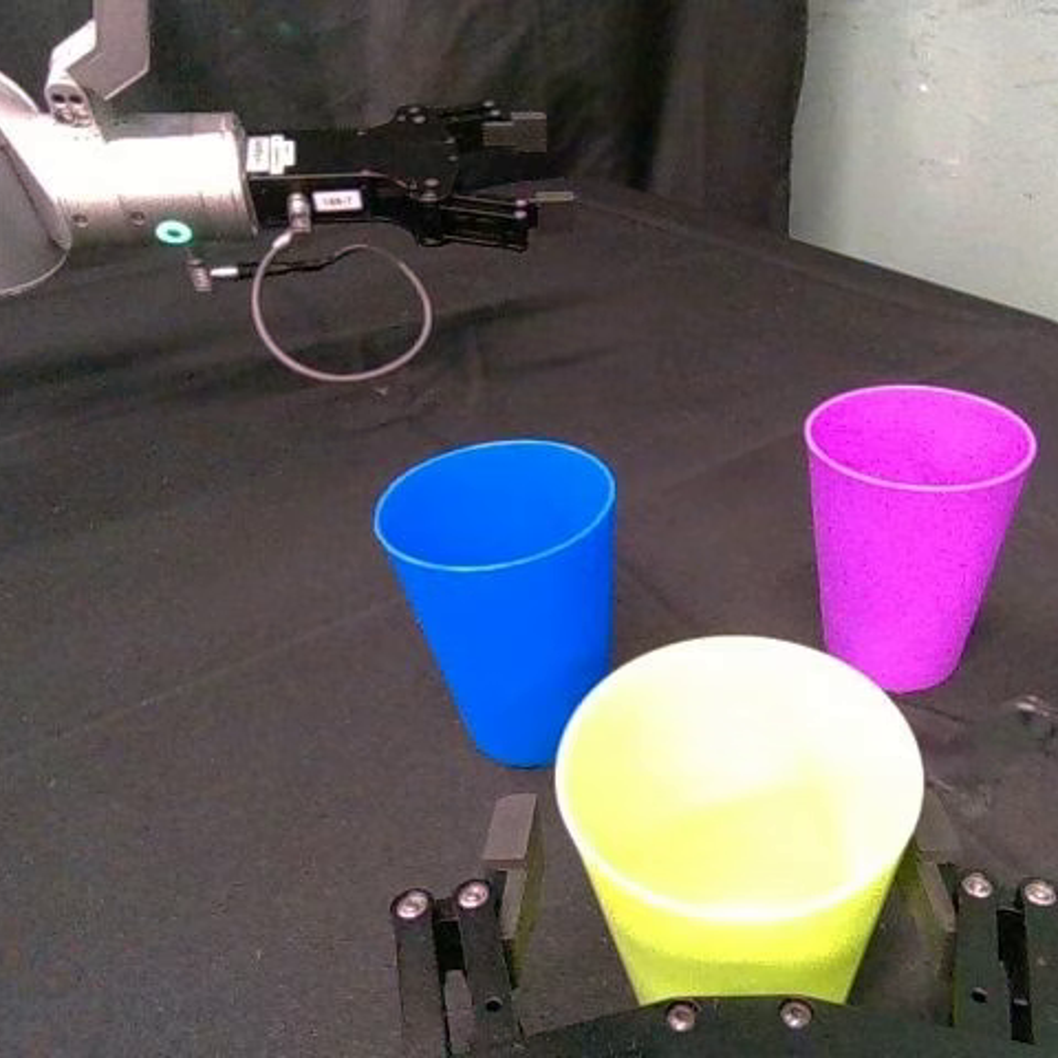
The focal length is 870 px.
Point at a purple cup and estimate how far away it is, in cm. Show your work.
Pixel: (920, 468)
Opposite edges: (920, 386), (920, 688)
Apparent size = 688 - 386 = 302 px
Physical size: about 9.5 cm
Depth = focal length * physical size / apparent size = 870 * 9.5 / 302 = 27.4 cm
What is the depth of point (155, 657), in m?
0.311
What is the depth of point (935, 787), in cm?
24.4
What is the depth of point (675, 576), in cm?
33.5
